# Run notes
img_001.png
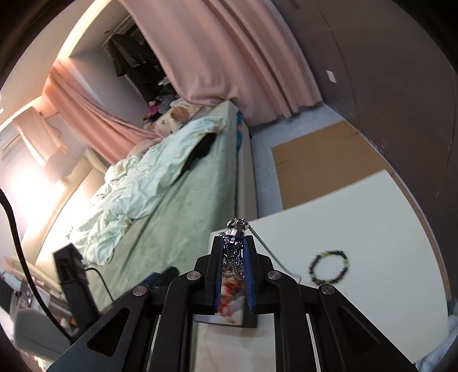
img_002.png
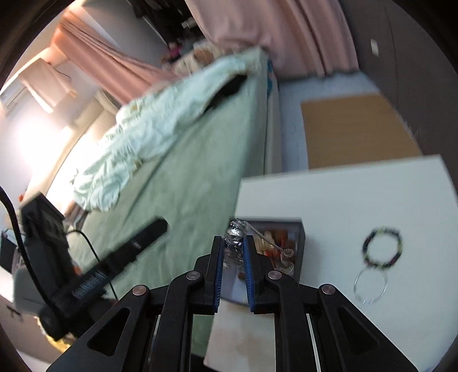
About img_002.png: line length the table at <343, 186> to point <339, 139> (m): 0.738
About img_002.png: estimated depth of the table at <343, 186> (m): 0.247
